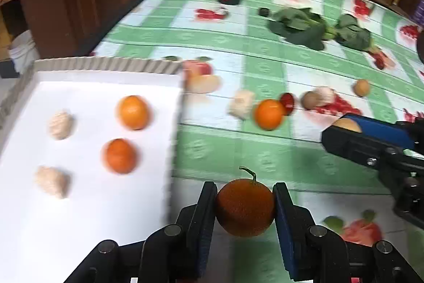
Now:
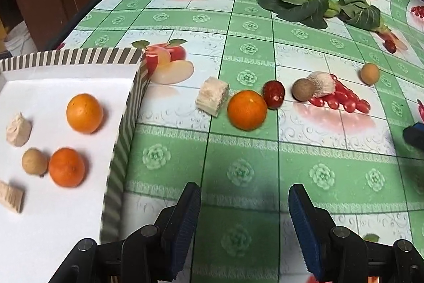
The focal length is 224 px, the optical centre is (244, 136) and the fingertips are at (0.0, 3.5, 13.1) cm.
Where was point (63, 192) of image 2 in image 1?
[115, 177]
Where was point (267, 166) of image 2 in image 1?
[287, 157]
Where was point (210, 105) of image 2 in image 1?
[242, 109]
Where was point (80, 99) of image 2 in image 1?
[134, 99]
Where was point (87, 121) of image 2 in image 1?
[140, 117]
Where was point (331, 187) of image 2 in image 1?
[335, 173]
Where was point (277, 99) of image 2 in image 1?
[290, 107]
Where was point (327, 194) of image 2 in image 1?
[332, 178]
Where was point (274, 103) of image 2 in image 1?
[288, 110]
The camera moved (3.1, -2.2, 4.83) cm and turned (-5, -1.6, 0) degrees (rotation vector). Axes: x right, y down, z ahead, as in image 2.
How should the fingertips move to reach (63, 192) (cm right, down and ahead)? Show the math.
Same point in image 1: (115, 177)
Lens distortion: too large to triangulate
Depth by eye ≈ 12.9 cm
Right of the camera ≈ -14.2 cm
Down from the camera ≈ 4.4 cm
Offset = (right, down, depth) − fingertips = (-14.2, 4.4, 12.9) − (0.0, 3.5, 13.1) = (-14.2, 0.9, -0.2) cm
If I closed now, would that point be between the fingertips? no
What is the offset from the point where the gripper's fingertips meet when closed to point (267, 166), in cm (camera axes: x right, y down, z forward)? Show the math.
Same point in image 1: (287, 157)
Lens distortion: small
Corrected for the turn = (287, 157) rotated by (5, 1.6, 0) degrees = (293, 137)
Disparity in y = 137 − 166 = -29 px
Pixels from centre = 137 − 136 = 1 px
Depth = (focal length × move down − pixels from centre × move ahead) / disparity = (224 × (-2.2) − 1 × 4.83) / (-29) = (-492.8 − 4.83) / (-29) = -497.63 / (-29) = 17.2 cm
Right of the camera ≈ 1.9 cm
Down from the camera ≈ 2.4 cm
Offset = (right, down, depth) − fingertips = (1.9, 2.4, 17.2) − (0.0, 3.5, 13.1) = (1.9, -1.1, 4.1) cm
If I closed now, would that point be between the fingertips? no
